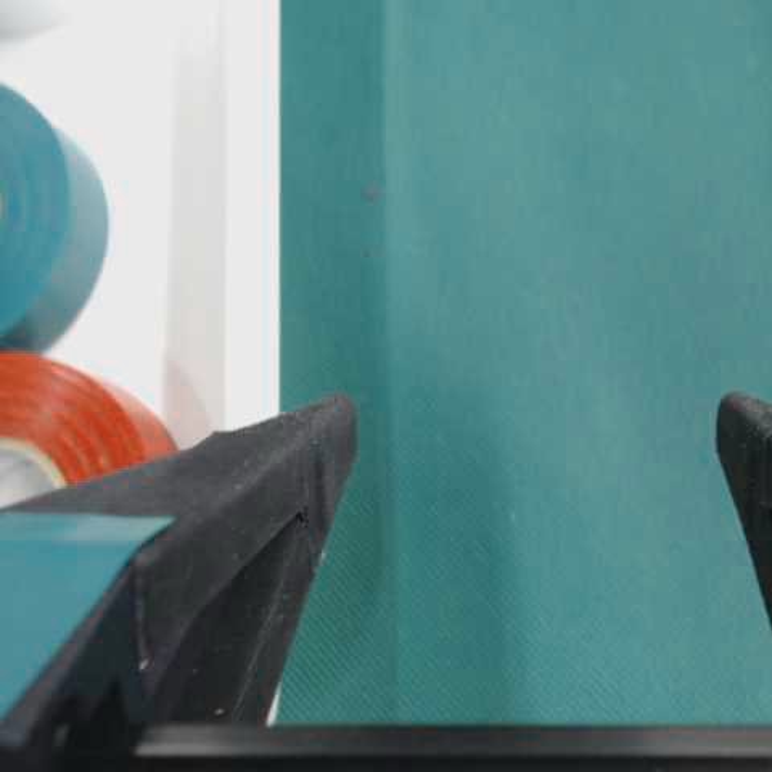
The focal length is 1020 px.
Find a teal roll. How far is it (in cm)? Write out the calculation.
Pixel: (52, 192)
Opposite edges: (53, 127), (53, 341)
Size in pixels = 341 − 127 = 214 px
Physical size ≈ 5.0 cm
Depth = focal length × physical size ÷ size in pixels = 1020 × 5.0 ÷ 214 = 23.8 cm
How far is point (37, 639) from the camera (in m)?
0.081
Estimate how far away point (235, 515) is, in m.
0.124
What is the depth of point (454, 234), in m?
0.243
